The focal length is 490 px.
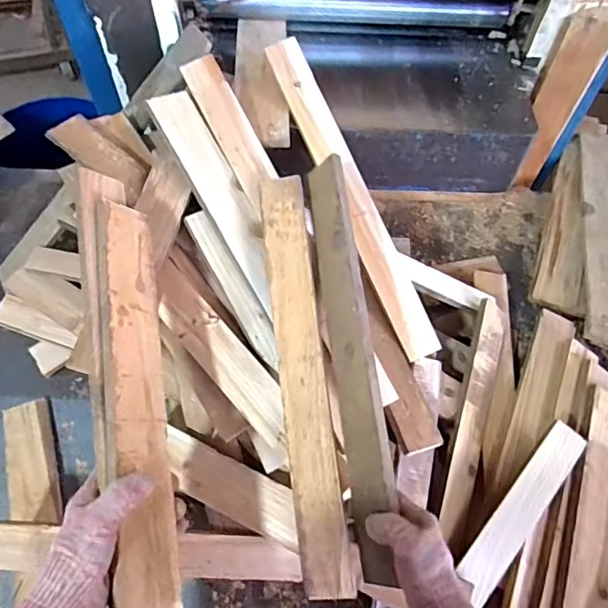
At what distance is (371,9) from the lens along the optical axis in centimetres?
78.2

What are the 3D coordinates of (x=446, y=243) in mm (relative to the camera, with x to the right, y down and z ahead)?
(272, -115, 938)

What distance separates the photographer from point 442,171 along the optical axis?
773mm

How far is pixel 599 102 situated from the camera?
2.162 m

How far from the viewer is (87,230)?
537 millimetres

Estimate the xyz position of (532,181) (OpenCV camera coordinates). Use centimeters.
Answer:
(45.7, -24.4, 98.6)

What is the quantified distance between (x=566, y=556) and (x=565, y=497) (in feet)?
0.228

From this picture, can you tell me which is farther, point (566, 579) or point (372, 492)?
point (566, 579)

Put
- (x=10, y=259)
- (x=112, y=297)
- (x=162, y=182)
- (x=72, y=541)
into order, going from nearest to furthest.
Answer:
(x=72, y=541) → (x=112, y=297) → (x=162, y=182) → (x=10, y=259)

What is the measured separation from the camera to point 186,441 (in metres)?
0.641

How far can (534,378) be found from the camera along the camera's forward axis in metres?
0.741

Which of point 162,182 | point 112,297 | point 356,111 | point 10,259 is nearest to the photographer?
point 112,297

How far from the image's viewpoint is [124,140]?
0.698 metres

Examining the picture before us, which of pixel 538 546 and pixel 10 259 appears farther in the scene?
pixel 10 259

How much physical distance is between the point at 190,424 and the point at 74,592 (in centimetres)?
29.1

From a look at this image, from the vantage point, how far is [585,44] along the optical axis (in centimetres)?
75.1

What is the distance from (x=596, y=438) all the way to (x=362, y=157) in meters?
0.520

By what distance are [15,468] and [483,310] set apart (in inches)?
27.85

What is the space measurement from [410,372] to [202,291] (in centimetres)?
29.7

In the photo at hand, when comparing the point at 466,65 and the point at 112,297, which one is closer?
the point at 112,297

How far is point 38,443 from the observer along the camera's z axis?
71.0cm

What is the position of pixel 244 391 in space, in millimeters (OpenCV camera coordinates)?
(-75, 110, 617)

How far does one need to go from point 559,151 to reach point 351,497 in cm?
79.7
